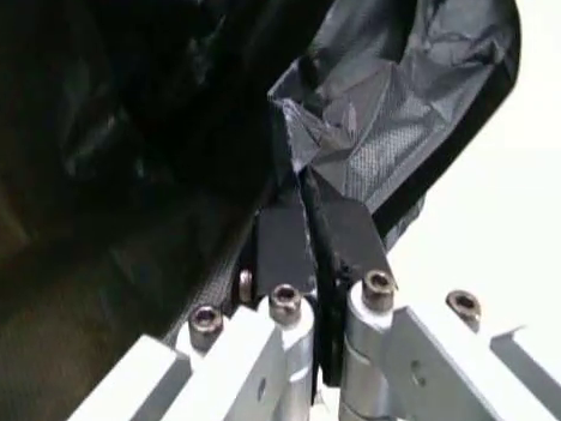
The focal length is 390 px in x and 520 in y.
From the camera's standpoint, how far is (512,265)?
0.968 feet

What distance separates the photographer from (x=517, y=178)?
28.6 cm

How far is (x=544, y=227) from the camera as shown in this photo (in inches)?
11.32

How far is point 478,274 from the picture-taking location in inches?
11.81

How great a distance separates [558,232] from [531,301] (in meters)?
0.042

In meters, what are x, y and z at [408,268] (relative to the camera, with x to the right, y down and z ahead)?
(0.098, 0.033, 0.308)

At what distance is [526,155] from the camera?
0.928 feet

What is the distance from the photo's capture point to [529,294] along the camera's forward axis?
0.296 m

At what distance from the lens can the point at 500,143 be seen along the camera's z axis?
0.284m

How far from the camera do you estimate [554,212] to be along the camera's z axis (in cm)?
28.5

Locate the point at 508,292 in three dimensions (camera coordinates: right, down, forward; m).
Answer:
(0.170, 0.045, 0.298)

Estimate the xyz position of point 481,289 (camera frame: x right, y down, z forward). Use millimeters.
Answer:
(151, 44, 301)

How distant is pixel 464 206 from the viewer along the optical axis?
0.295 meters
